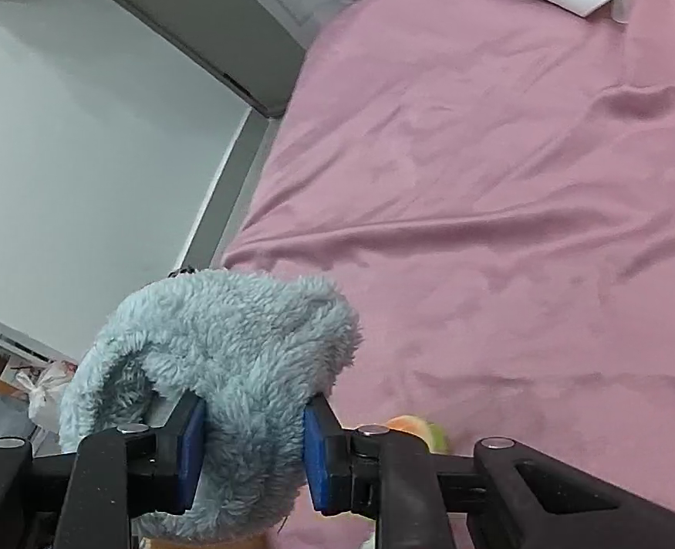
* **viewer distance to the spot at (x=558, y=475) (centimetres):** 8.3
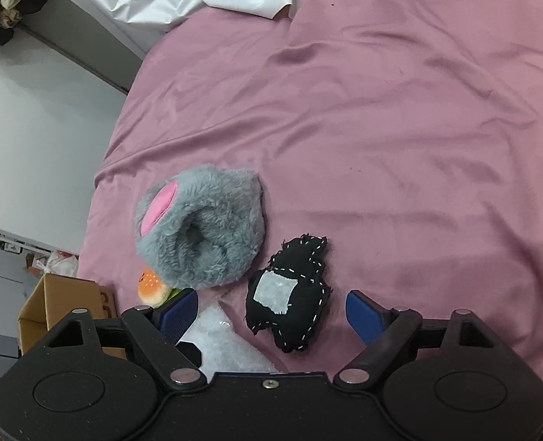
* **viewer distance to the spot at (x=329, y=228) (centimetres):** 16.4
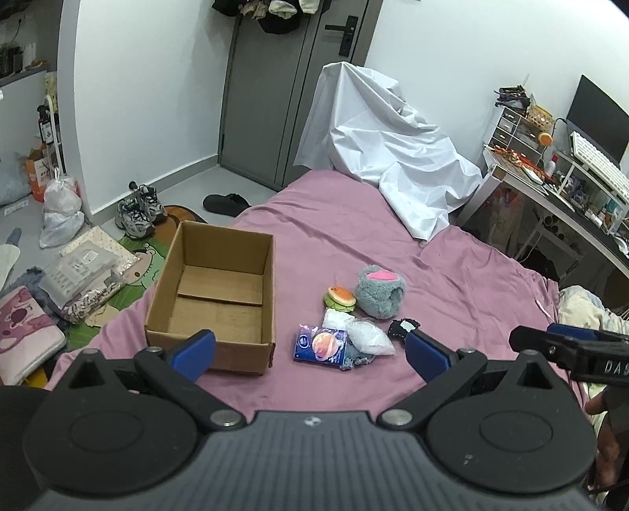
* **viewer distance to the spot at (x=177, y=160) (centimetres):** 135.8
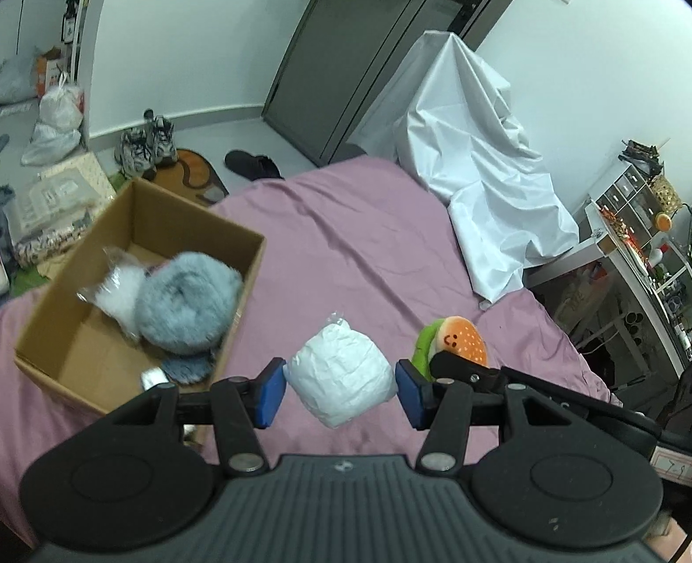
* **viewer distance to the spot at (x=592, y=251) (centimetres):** 53.8
